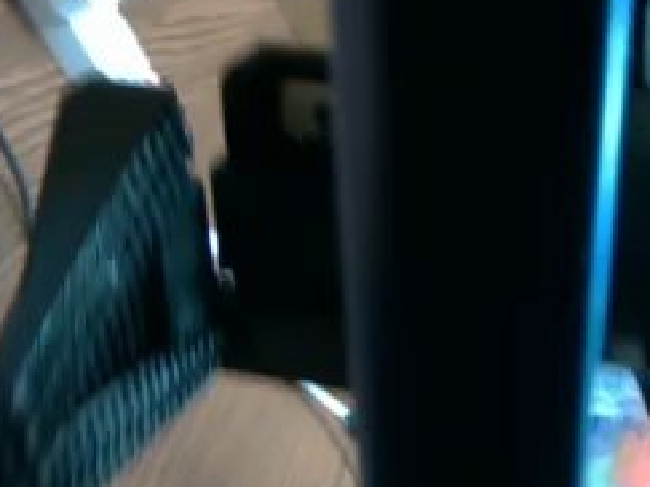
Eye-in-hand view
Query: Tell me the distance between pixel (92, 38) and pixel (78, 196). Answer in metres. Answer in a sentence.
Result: The Euclidean distance from pixel (92, 38) to pixel (78, 196) measures 0.454 metres.
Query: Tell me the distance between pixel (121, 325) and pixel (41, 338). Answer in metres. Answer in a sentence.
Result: The Euclidean distance from pixel (121, 325) to pixel (41, 338) measures 0.023 metres.
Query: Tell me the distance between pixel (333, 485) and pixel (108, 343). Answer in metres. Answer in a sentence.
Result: The Euclidean distance from pixel (333, 485) to pixel (108, 343) measures 0.583 metres.
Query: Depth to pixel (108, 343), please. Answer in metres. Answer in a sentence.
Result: The depth of pixel (108, 343) is 0.145 metres.
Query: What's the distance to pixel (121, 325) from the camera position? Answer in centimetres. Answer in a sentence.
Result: Pixel (121, 325) sits 14.9 centimetres from the camera.
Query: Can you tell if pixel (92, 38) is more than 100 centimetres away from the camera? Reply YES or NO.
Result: NO
